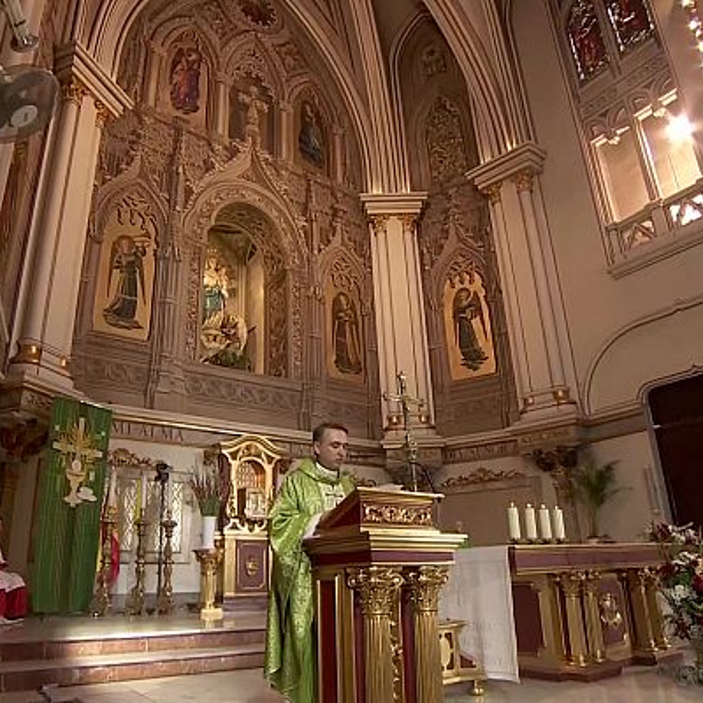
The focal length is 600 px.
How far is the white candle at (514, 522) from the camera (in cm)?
577.7
